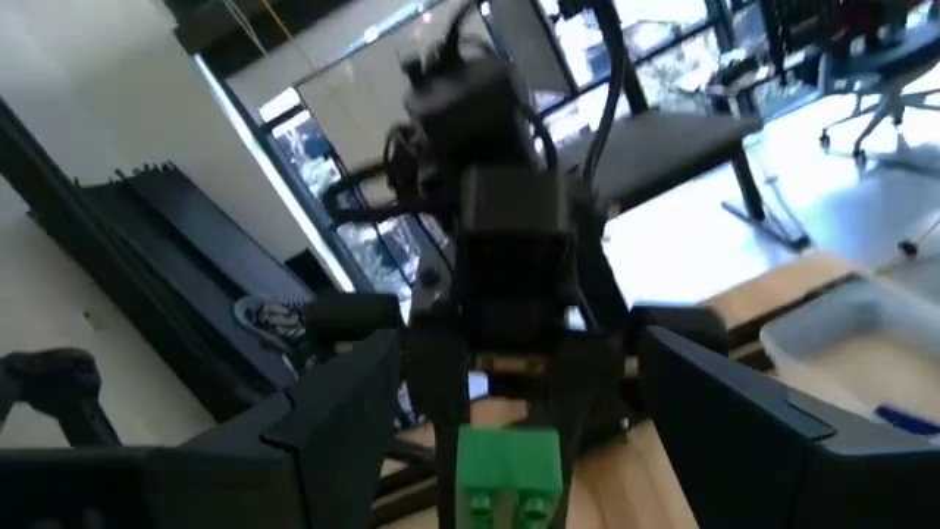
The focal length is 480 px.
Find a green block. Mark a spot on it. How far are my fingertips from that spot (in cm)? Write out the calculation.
Where the fingertips would meet: at (524, 347), depth ≈ 10.9 cm
Green block: at (507, 457), depth ≈ 14.2 cm
Ahead = object depth - fingertip depth = 14.2 - 10.9 = 3.3 cm
Right of the fingertips ≈ -0.2 cm
Down from the fingertips ≈ 3.9 cm
Straight-line distance = sqrt(ahead^2 + right^2 + down^2) = sqrt(3.3^2 + (-0.2)^2 + 3.9^2) = 5.1 cm
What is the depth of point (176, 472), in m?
0.04
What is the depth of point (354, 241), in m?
3.53
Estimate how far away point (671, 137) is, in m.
1.02
